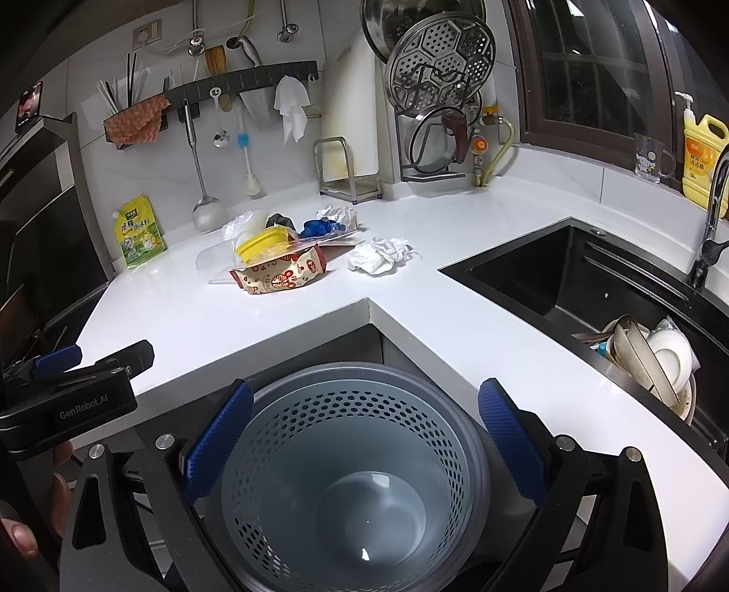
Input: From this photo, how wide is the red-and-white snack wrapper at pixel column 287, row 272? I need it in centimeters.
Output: about 4.0 cm
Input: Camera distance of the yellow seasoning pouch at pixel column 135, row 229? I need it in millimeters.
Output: about 543 mm
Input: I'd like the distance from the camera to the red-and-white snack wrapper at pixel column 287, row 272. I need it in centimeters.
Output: about 32.9 cm
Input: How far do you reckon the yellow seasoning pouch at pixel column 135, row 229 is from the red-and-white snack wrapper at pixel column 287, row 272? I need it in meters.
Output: about 0.596 m
